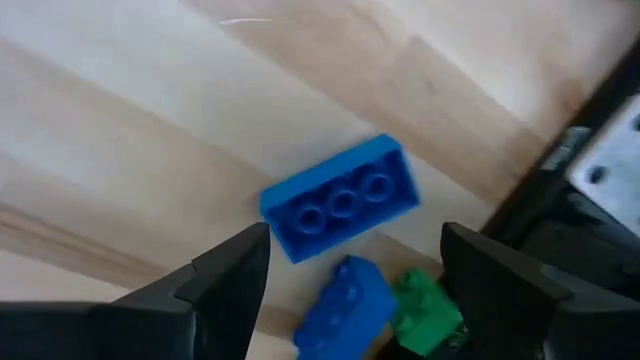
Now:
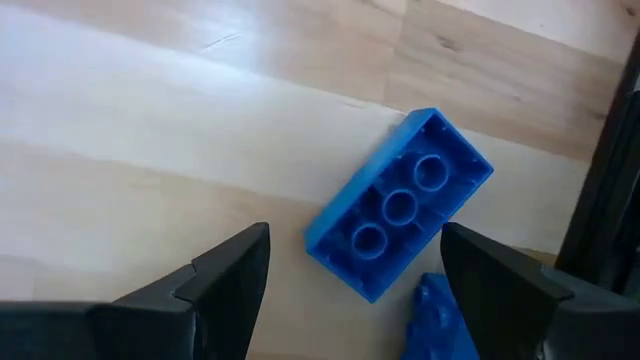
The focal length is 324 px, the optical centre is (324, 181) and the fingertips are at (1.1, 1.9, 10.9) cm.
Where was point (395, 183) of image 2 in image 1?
[347, 185]
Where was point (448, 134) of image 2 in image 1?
[401, 165]
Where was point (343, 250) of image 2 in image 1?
[286, 220]
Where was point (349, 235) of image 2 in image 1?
[295, 210]
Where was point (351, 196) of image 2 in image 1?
[310, 186]
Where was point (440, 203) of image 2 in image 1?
[373, 212]
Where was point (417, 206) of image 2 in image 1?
[356, 208]
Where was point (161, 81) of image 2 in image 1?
[178, 38]
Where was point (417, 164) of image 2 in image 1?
[370, 178]
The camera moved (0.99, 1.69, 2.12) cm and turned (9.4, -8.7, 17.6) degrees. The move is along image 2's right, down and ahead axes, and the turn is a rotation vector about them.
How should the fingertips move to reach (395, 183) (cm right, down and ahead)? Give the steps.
Match in image 1: (347, 185)
Lens distortion: small
Corrected for the turn = (347, 185) rotated by (-9.4, 8.7, -17.6) degrees = (406, 224)
Shift in y = 224 - 183 = 41 px
Pixels from centre = 224 - 181 = 43 px
Depth = (focal length × move down - pixels from centre × move ahead) / shift = (324 × 1.69 - 43 × 2.12) / 41 = (547.56 - 91.16) / 41 = 456.4 / 41 = 11.1 cm
Right of the camera = (x - centre x) × depth / focal length = (395 - 324) × 11.1 / 324 = 2.4 cm
Down from the camera = (y - centre y) × depth / focal length = (183 - 181) × 11.1 / 324 = 0.1 cm
Offset = (right, down, depth) - fingertips = (2.4, 0.1, 11.1) - (1.1, 1.9, 10.9) = (1.3, -1.8, 0.2) cm
Between the fingers? maybe
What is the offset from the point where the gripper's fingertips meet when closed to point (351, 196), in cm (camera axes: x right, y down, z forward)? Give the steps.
Match in image 1: (310, 186)
Lens distortion: small
Corrected for the turn = (310, 186) rotated by (-9.4, 8.7, -17.6) degrees = (369, 236)
Shift in y = 236 - 196 = 40 px
Pixels from centre = 236 - 181 = 55 px
Depth = (focal length × move down - pixels from centre × move ahead) / shift = (324 × 1.69 - 55 × 2.12) / 40 = (547.56 - 116.6) / 40 = 430.96 / 40 = 10.8 cm
Right of the camera = (x - centre x) × depth / focal length = (351 - 324) × 10.8 / 324 = 0.9 cm
Down from the camera = (y - centre y) × depth / focal length = (196 - 181) × 10.8 / 324 = 0.5 cm
Offset = (right, down, depth) - fingertips = (0.9, 0.5, 10.8) - (1.1, 1.9, 10.9) = (-0.2, -1.4, -0.1) cm
Between the fingers? maybe
